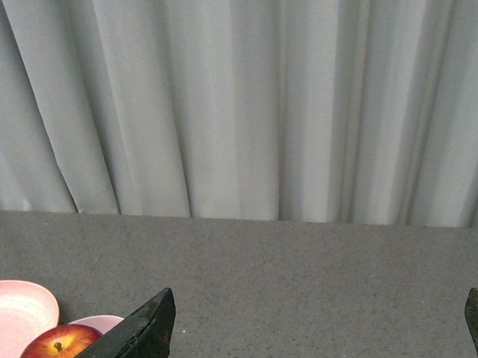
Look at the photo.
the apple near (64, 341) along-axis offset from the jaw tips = 14.6 cm.
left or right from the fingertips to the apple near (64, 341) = Left.
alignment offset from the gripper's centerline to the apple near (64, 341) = Left: 21.2 cm, then down: 19.1 cm.
